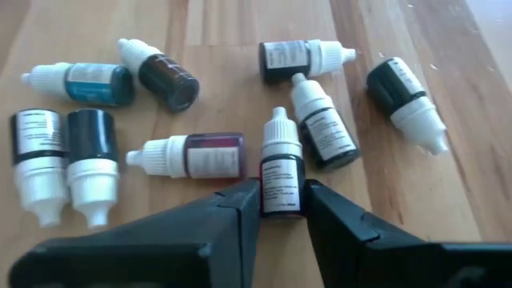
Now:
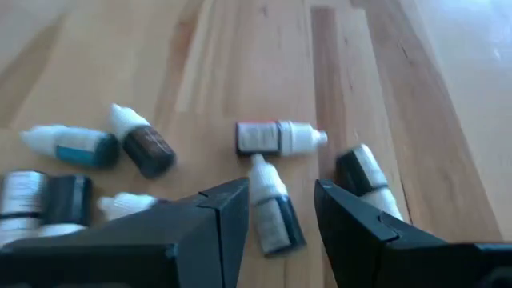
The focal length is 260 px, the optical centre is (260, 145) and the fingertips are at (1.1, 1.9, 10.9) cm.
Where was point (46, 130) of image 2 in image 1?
[48, 69]
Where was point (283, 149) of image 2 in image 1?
[313, 67]
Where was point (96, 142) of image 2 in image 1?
[110, 74]
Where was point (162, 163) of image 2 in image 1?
[186, 92]
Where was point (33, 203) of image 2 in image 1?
[52, 142]
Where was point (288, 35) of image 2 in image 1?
out of view
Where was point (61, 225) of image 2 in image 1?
[89, 161]
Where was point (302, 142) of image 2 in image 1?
[332, 58]
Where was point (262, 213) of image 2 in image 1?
[312, 125]
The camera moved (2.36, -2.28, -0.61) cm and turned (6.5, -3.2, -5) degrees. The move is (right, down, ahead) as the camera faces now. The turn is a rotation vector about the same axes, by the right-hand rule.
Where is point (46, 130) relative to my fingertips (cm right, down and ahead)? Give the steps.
In image 1: (48, 69)
Lens distortion: small
Without the rotation = (48, 69) rotated by (-6.5, 3.2, 5) degrees = (82, 86)
Disparity in y = 86 - 130 = -44 px
Pixels from centre = 86 - 145 = -59 px
Depth = (focal length * move down - pixels from centre * move ahead) / disparity = (260 * (-2.28) - (-59) * (-0.61)) / (-44) = (-592.8 - 35.99) / (-44) = -628.79 / (-44) = 14.3 cm
Right of the camera ≈ -12.0 cm
Down from the camera ≈ -0.8 cm
From the fingertips = (right, down, depth) - fingertips = (-12.0, -0.8, 14.3) - (1.1, 1.9, 10.9) = (-13.1, -2.7, 3.4) cm
Between the fingers? no
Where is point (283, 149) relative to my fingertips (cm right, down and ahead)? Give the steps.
In image 1: (313, 67)
Lens distortion: small
Without the rotation = (313, 67) rotated by (-6.5, 3.2, 5) degrees = (332, 103)
Disparity in x = 332 - 283 = 49 px
Pixels from centre = 332 - 260 = 72 px
Depth = (focal length * move right - pixels from centre * move ahead) / disparity = (260 * 2.36 - 72 * (-0.61)) / 49 = (613.6 - (-43.92)) / 49 = 657.52 / 49 = 13.4 cm
Right of the camera = (x - centre x) * depth / focal length = (283 - 260) * 13.4 / 260 = 1.2 cm
Down from the camera = (y - centre y) * depth / focal length = (149 - 145) * 13.4 / 260 = 0.2 cm
From the fingertips = (right, down, depth) - fingertips = (1.2, 0.2, 13.4) - (1.1, 1.9, 10.9) = (0.1, -1.7, 2.5) cm
Between the fingers? no
